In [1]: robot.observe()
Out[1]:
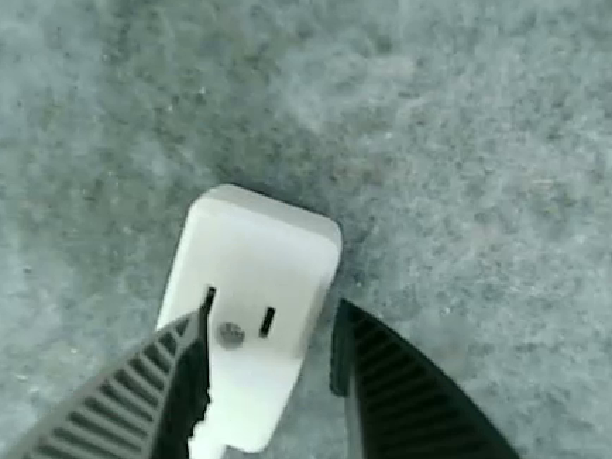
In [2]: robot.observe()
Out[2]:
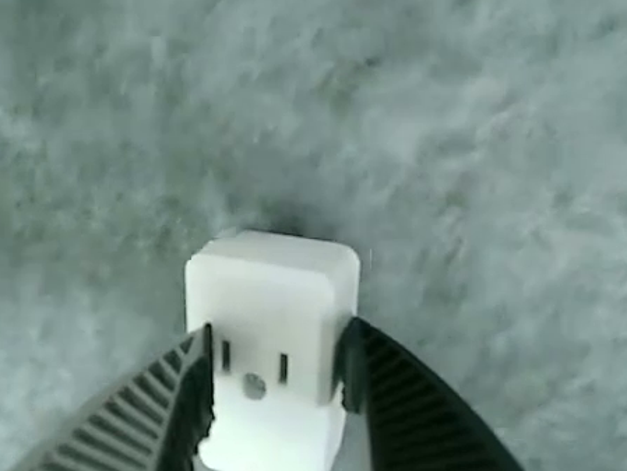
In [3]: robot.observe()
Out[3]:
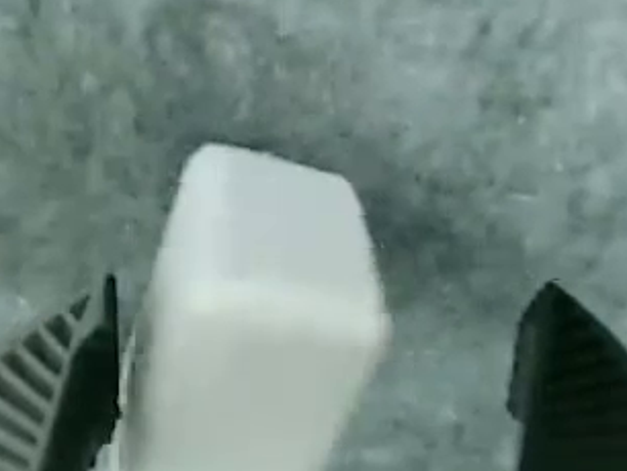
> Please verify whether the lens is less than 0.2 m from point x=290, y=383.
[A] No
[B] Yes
B
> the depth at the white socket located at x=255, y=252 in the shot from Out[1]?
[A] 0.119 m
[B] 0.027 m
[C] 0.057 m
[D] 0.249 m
A
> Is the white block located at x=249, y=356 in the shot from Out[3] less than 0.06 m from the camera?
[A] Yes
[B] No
B
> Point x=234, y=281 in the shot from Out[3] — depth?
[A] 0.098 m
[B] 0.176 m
A
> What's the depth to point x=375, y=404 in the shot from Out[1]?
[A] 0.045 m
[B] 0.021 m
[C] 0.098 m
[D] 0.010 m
C
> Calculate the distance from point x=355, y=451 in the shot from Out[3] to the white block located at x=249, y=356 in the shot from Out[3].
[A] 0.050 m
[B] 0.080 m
A
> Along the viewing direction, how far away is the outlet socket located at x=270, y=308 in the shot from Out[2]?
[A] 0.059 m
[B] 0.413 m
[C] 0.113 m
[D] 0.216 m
C
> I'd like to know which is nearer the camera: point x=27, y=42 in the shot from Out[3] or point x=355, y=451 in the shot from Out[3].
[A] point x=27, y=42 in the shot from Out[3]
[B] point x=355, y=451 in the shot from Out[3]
A
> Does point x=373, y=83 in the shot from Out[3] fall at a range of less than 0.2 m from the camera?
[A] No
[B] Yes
B
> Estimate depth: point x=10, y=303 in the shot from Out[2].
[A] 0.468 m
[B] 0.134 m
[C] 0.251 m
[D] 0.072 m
B
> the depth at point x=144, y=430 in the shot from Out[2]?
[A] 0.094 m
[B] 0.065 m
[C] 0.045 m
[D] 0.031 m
A
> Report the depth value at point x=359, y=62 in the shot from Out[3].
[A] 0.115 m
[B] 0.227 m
A
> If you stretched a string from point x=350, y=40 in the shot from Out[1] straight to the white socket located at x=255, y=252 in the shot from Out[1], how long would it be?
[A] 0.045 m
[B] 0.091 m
A
